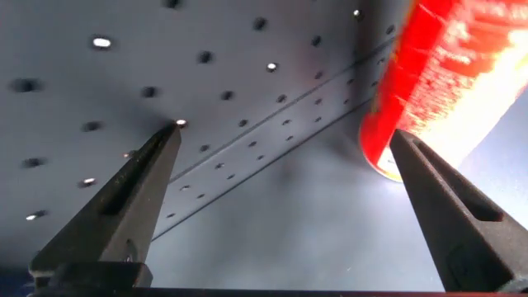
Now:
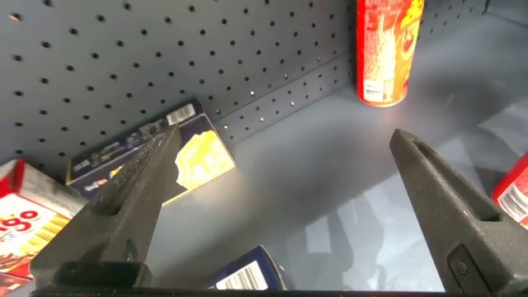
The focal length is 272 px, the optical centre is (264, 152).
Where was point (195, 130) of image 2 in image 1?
out of view
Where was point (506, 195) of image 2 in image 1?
out of view
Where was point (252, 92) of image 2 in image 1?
hidden
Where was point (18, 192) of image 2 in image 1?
out of view
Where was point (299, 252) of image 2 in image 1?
out of view
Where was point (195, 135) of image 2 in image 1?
out of view
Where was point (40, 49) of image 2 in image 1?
out of view
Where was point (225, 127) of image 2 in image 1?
hidden
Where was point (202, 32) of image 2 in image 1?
out of view
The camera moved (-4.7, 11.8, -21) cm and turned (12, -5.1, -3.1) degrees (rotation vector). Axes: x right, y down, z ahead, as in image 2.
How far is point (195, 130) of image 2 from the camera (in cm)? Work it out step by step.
In image 1: out of view, so can't triangulate
Depth by eye ~ 30.7 cm
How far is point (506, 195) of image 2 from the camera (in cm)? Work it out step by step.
In image 1: out of view, so can't triangulate
Depth by eye ~ 24.9 cm
